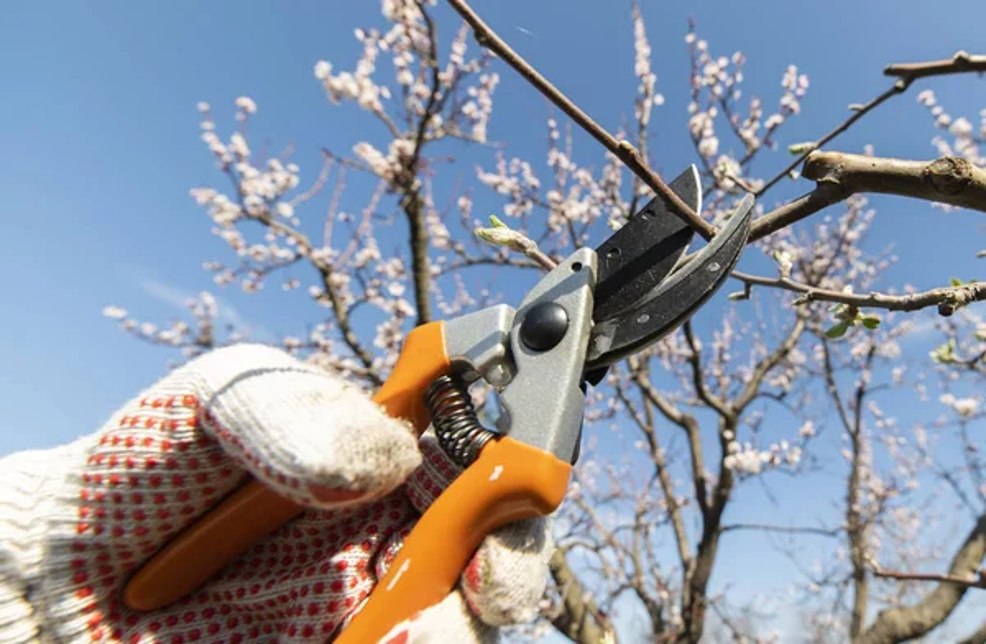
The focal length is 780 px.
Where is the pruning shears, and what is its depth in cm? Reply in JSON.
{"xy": [528, 398], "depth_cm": 21.1}
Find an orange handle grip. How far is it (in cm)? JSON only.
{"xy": [268, 503], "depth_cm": 20.3}
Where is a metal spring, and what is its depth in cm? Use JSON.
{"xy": [456, 419], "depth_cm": 21.0}
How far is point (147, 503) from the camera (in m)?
0.197
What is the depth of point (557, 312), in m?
0.224
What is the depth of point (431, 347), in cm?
22.5
